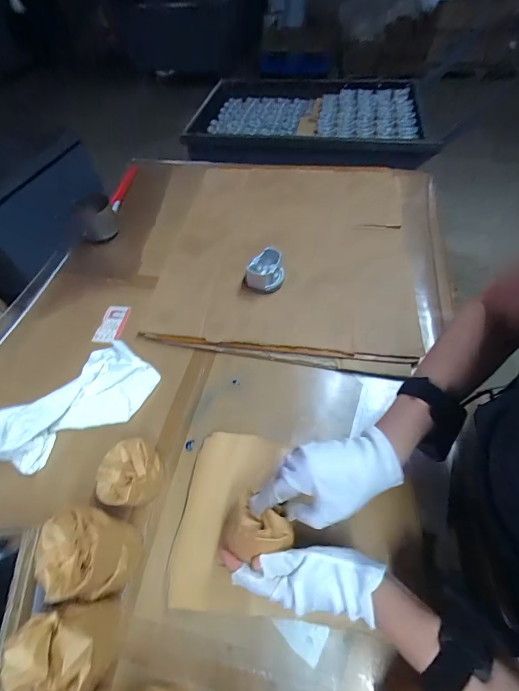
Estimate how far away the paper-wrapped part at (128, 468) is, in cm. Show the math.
Endpoints: (132, 437), (132, 507)
True size ≈ 10.0 cm
Apparent size = 507 - 437 = 70 px
Focal length ≈ 320 px
Distance from the camera = focal length * true size / apparent size = 320 * 10.0 / 70 = 45.7 cm
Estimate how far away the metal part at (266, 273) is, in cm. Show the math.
Endpoints: (266, 247), (265, 294)
True size ≈ 9.7 cm
Apparent size = sqrt((266 - 265)^2 + (294 - 247)^2) = 47 px
Distance from the camera = focal length * true size / apparent size = 320 * 9.7 / 47 = 66.0 cm
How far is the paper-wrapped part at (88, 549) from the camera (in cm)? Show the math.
Endpoints: (34, 554), (141, 554)
True size ≈ 12.7 cm
Apparent size = 141 - 34 = 107 px
Distance from the camera = focal length * true size / apparent size = 320 * 12.7 / 107 = 38.0 cm
